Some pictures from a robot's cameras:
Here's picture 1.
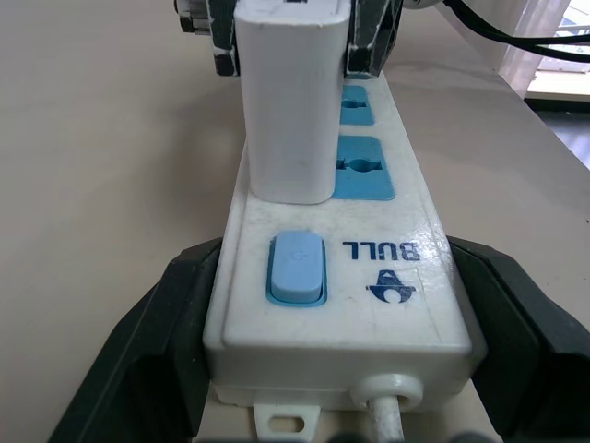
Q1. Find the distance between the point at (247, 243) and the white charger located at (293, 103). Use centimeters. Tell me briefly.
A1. About 3.4 cm, straight-line.

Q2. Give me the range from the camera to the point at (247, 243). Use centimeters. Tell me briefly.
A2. 8.7 cm, roughly.

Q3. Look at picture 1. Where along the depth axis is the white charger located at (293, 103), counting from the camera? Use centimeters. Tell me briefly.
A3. Depth: 7.6 cm.

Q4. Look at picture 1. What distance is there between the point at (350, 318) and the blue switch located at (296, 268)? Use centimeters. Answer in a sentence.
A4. That's roughly 1.5 cm.

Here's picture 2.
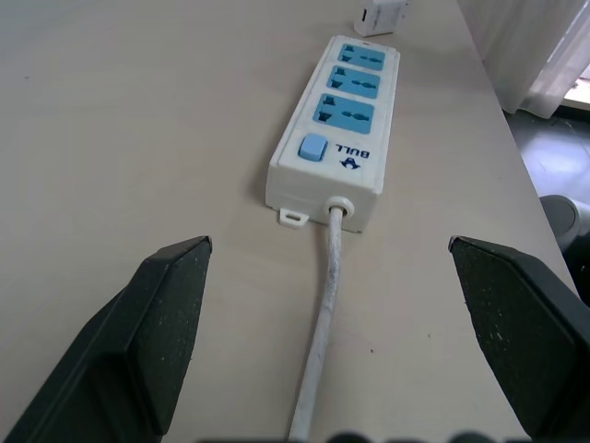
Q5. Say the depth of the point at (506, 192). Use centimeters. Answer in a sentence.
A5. The camera is 22.7 cm from the point at (506, 192).

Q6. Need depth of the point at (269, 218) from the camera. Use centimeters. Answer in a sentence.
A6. I'd estimate 19.0 cm.

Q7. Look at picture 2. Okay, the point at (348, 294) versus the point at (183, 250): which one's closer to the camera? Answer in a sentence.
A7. The point at (183, 250) is nearer the lens.

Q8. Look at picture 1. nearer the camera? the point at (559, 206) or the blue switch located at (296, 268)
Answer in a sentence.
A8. The blue switch located at (296, 268) is nearer.

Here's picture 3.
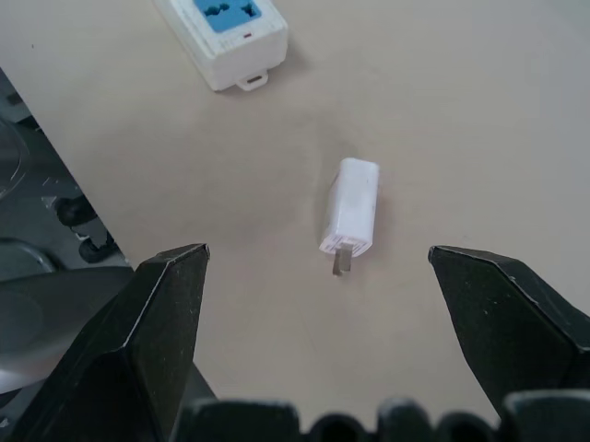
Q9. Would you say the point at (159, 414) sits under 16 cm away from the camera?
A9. yep

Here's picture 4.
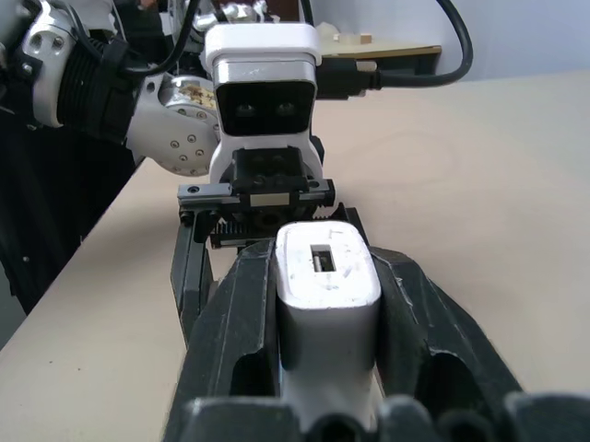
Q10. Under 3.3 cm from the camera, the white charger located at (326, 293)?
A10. nope

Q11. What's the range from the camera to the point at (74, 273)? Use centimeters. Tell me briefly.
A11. Roughly 22.0 cm from the viewpoint.

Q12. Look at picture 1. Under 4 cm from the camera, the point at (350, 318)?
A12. nope

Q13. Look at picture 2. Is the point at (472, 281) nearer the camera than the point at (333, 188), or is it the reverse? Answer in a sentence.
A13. The point at (472, 281) is nearer the lens.

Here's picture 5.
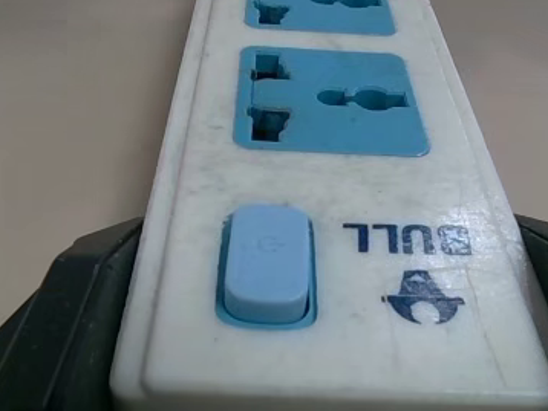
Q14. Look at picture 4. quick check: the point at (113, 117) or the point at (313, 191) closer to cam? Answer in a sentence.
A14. It looks like the point at (313, 191) is nearer.

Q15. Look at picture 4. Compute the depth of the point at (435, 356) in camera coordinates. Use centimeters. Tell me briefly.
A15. About 5.9 cm from the camera.

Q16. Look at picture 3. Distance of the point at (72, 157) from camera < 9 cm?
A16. nope

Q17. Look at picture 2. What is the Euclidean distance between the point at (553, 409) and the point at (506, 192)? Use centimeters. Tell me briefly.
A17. Close to 19.4 cm.

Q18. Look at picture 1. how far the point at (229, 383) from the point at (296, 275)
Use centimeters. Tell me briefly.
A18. 2.8 cm

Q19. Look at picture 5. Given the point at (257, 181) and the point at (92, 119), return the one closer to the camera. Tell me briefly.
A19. the point at (257, 181)

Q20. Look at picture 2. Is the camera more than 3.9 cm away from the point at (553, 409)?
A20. yep

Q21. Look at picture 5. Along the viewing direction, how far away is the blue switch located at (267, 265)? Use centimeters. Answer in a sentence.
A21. It's roughly 7.7 cm from the lens.

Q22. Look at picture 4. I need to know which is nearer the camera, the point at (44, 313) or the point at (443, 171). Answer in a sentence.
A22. That would be the point at (44, 313).

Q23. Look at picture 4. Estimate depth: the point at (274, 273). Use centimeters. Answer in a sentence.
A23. I'd say 7.9 cm.

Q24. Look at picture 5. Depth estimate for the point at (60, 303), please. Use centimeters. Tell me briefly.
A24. About 7.0 cm.

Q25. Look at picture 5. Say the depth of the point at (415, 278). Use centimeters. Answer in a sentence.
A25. The point at (415, 278) sits about 8.1 cm away.

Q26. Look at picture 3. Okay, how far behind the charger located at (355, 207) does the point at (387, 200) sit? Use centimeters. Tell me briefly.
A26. Just about 4.3 cm.

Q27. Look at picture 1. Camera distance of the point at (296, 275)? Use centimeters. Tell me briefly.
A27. Maybe 7.7 cm.

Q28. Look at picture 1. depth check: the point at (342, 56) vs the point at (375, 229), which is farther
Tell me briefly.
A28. the point at (375, 229)

